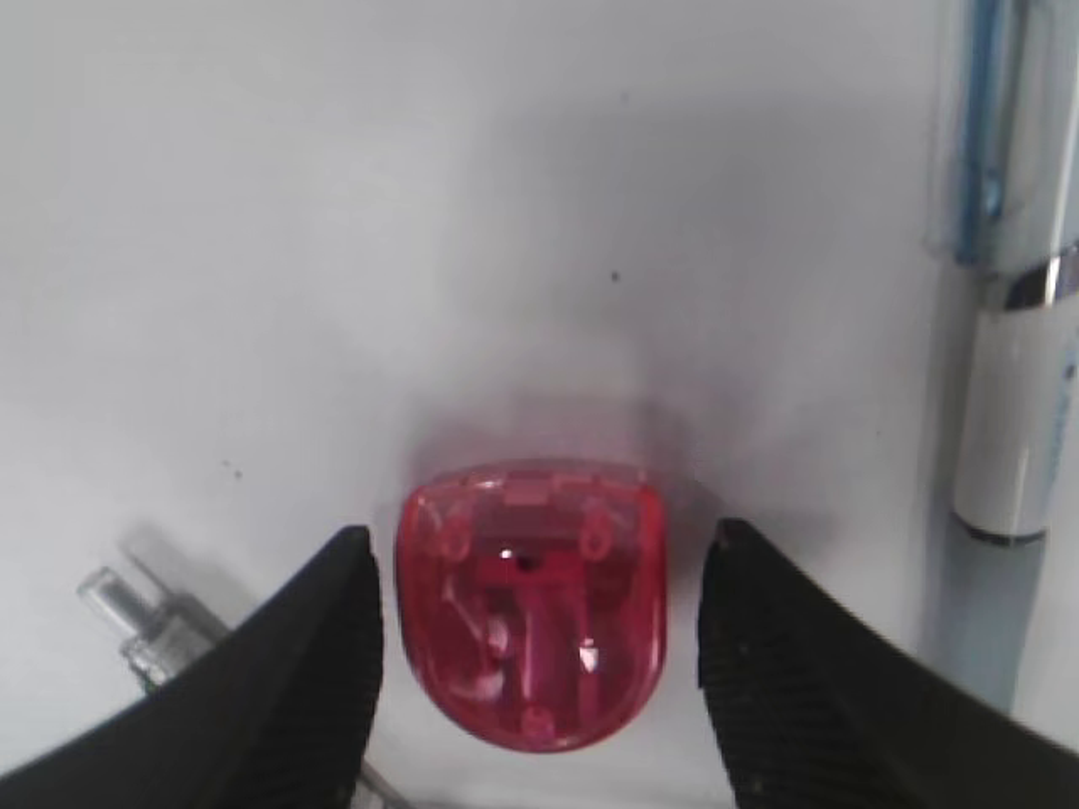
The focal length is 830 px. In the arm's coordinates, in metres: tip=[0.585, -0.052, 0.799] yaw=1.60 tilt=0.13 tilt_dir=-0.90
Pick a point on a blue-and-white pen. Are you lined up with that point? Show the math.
Blue-and-white pen: at (1003, 336)
Going straight down, the gripper lands at: (534, 546)
Offset right in the picture ~ 0.056 m
Offset up in the picture ~ 0.036 m
Picture right, in the arm's axes = (cos(yaw), sin(yaw)) = (cos(1.60), sin(1.60)) = (-0.029, 1.000)
Picture up, in the arm's axes = (-sin(yaw), cos(yaw)) = (-1.000, -0.029)
Move = offset right * picture right + offset up * picture up = 0.056 * (-0.029, 1.000) + 0.036 * (-1.000, -0.029) = (-0.038, 0.055) m
Goal = tip + move = (0.585, -0.052) + (-0.038, 0.055) = (0.547, 0.003) m
Length of the move = sqrt((-0.038)**2 + 0.055**2) = 0.067 m
Lined up (within 0.02 m)? 0.067 >= 0.02, so no
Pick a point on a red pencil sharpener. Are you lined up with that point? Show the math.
Red pencil sharpener: at (533, 621)
Going straight down, the gripper lands at: (534, 546)
Offset right in the picture ~ 0.001 m
Offset up in the picture ~ -0.002 m
Picture right, in the arm's axes = (cos(yaw), sin(yaw)) = (cos(1.60), sin(1.60)) = (-0.029, 1.000)
Picture up, in the arm's axes = (-sin(yaw), cos(yaw)) = (-1.000, -0.029)
Move = offset right * picture right + offset up * picture up = 0.001 * (-0.029, 1.000) + (-0.002) * (-1.000, -0.029) = (0.002, 0.001) m
Goal = tip + move = (0.585, -0.052) + (0.002, 0.001) = (0.587, -0.051) m
Length of the move = sqrt(0.002**2 + 0.001**2) = 0.002 m
Lined up (within 0.02 m)? 0.002 < 0.02, so yes
